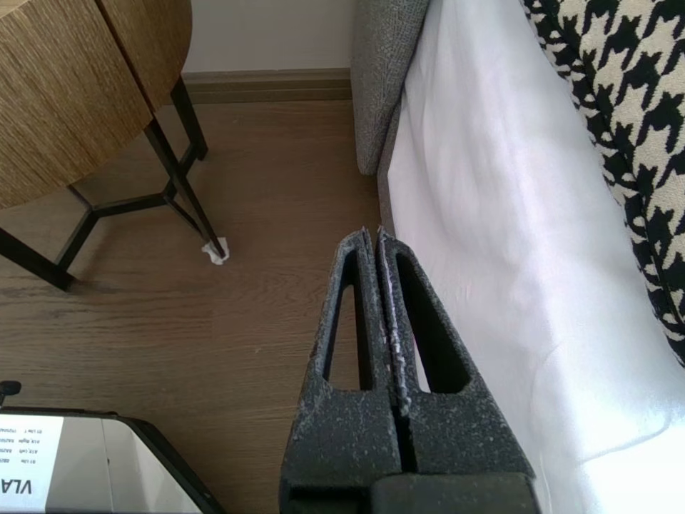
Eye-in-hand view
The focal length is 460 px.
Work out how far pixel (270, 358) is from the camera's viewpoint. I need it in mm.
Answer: 788 millimeters
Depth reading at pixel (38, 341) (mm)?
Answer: 772 millimeters
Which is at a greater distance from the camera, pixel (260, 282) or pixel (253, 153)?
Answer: Pixel (253, 153)
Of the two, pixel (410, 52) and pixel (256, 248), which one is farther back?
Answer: Pixel (256, 248)
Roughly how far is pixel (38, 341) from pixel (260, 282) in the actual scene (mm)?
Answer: 395 millimeters
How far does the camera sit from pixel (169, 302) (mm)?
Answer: 816 millimeters
